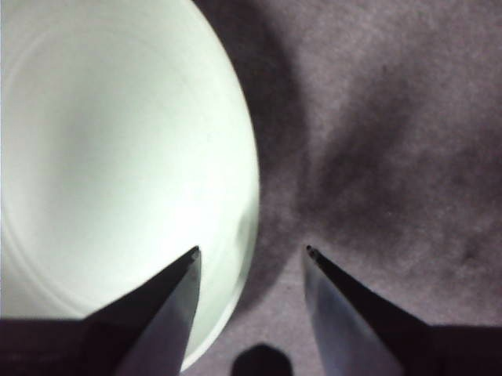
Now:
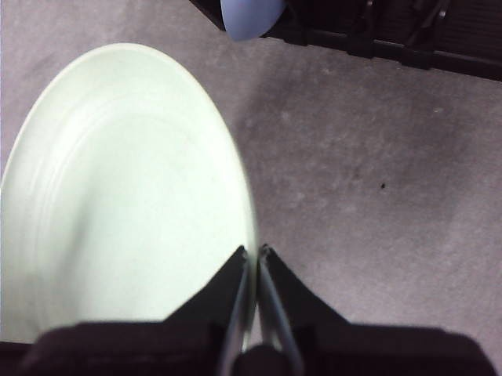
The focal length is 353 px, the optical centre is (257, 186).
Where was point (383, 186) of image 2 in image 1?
out of view
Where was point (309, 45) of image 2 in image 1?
out of view
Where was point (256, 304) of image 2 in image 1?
on the gripper
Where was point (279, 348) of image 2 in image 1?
on the gripper
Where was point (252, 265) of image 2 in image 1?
on the gripper
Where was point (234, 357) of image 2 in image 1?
on the gripper
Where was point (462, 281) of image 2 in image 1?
out of view
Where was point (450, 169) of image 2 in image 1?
out of view
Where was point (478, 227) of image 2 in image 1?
out of view
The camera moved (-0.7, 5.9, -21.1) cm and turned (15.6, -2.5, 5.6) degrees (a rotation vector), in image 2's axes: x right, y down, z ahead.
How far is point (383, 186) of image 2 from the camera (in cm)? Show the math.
In image 1: out of view, so can't triangulate
Estimated depth ~ 31.4 cm
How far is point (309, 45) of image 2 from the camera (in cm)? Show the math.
In image 1: out of view, so can't triangulate
Estimated depth ~ 35.2 cm
